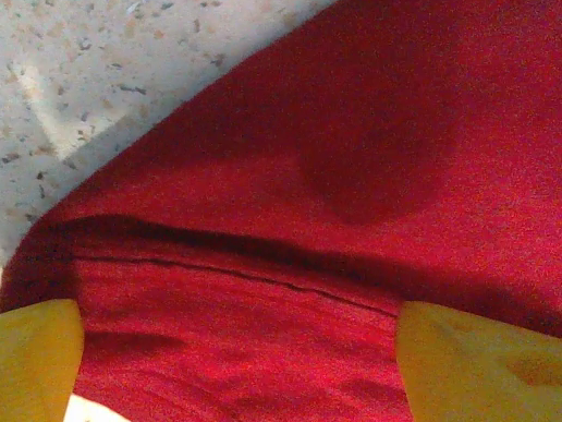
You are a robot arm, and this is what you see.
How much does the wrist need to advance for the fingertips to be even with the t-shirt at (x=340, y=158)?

Around 2.6 centimeters forward.

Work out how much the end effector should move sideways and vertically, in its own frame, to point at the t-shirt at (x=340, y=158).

Move the gripper 2.5 centimeters right and 2.8 centimeters up.

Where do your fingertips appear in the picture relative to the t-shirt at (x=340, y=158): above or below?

In the picture, the fingertips are below the t-shirt at (x=340, y=158).

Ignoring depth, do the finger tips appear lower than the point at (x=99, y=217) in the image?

Yes.

